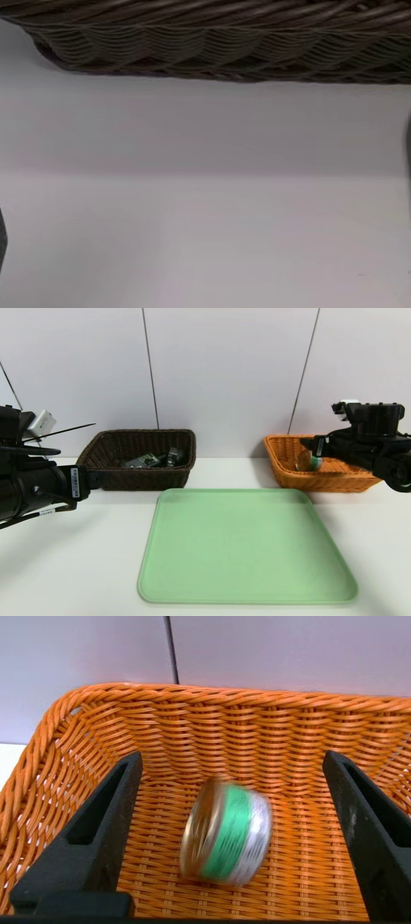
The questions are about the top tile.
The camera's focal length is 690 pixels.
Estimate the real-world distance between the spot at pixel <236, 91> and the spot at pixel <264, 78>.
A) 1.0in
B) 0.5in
B
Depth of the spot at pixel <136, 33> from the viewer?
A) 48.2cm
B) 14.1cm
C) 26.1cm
C
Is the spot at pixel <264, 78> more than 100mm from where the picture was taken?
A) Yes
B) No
A
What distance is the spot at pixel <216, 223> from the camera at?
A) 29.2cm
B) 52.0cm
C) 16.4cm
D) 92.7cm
A
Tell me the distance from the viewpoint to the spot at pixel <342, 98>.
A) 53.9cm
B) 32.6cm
B
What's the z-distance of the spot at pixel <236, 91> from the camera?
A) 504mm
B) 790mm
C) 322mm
C
